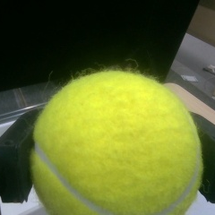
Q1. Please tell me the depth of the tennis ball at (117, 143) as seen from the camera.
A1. That's 62 millimeters.

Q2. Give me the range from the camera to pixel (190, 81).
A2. Approximately 1797 millimeters.

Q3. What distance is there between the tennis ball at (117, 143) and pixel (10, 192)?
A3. 43 millimeters

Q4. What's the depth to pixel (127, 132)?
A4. About 62 millimeters.

